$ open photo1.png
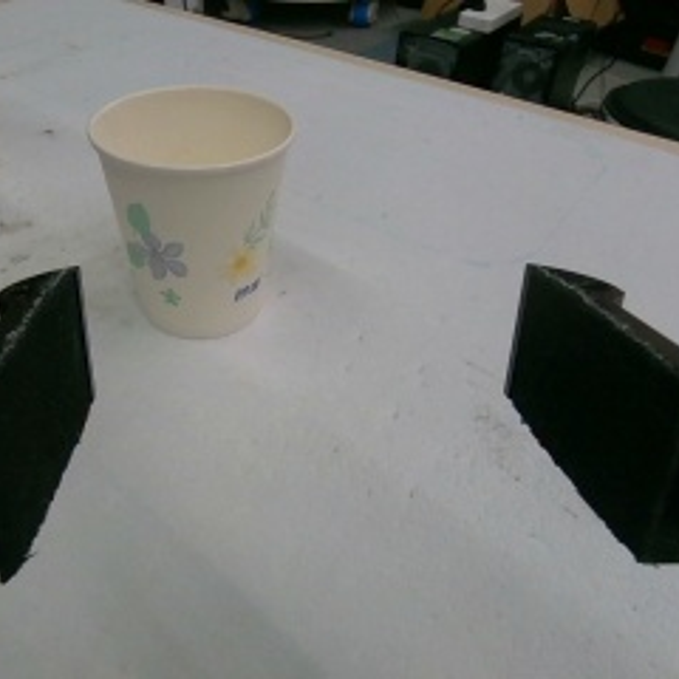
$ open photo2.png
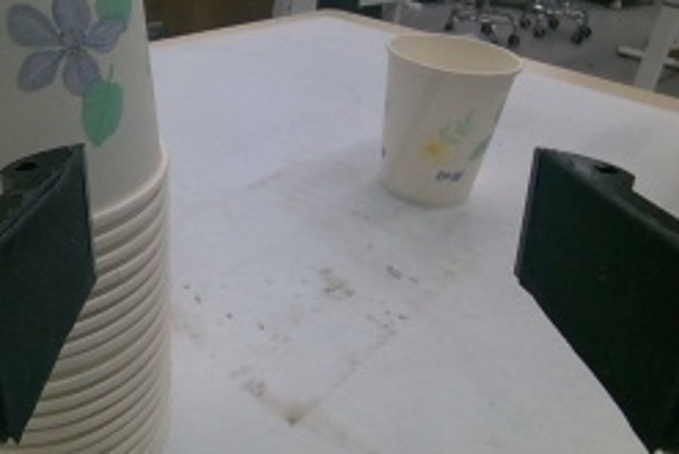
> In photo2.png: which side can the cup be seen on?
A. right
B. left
A.
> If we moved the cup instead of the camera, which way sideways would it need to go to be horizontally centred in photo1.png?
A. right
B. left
A.
